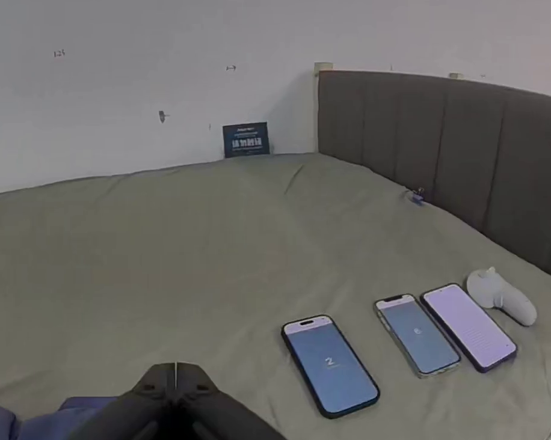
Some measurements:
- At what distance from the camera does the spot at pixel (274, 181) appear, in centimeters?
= 96.1
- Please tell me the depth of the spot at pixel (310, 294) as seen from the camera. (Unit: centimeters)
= 50.9
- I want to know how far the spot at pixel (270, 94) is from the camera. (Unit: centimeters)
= 126.2
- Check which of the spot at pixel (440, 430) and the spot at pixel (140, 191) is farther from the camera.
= spot at pixel (140, 191)
